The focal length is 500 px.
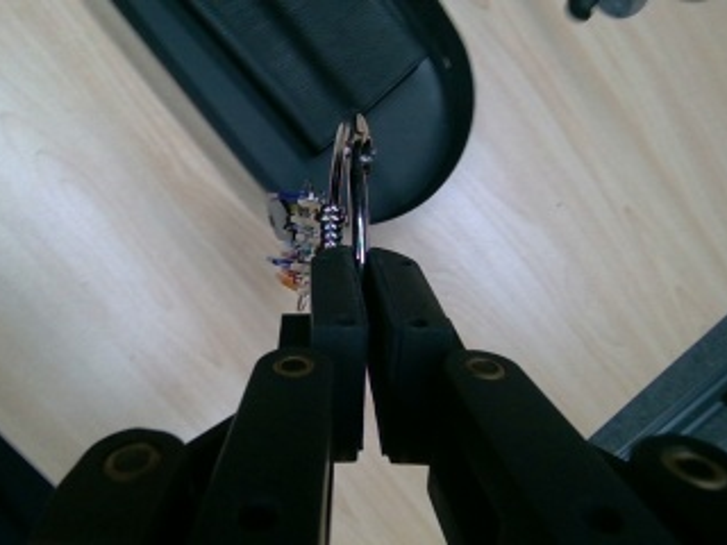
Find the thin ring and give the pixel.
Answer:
[353,171]

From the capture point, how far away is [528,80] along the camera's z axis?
35.0 centimetres

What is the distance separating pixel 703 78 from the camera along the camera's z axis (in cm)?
37.9

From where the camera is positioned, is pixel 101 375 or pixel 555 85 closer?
pixel 101 375

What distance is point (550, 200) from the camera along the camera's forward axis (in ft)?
1.19

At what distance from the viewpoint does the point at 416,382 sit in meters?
0.08

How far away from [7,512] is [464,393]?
38.0cm

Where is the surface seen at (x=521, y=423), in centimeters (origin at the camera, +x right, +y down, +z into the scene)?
(1.9, 1.9, 6.3)

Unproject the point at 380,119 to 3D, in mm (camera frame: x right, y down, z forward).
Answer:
(10, -101, 327)

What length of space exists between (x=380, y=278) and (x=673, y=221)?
36.9 centimetres

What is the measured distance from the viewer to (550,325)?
375mm

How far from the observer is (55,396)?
0.30 m

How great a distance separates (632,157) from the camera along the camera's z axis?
1.228 feet

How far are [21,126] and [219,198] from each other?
0.410 ft

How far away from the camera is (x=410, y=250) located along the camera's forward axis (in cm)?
34.4

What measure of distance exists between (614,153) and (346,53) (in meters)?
0.20

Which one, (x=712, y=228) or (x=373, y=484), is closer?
(x=373, y=484)
